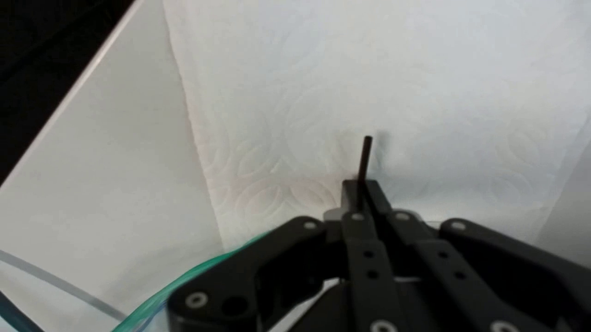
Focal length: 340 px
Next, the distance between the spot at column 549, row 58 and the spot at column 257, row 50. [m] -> 0.118 m
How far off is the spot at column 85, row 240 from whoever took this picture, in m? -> 0.208 m
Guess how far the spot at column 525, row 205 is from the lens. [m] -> 0.183 m
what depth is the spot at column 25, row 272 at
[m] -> 0.226 m
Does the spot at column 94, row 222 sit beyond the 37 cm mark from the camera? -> no
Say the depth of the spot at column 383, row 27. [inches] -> 5.2 in
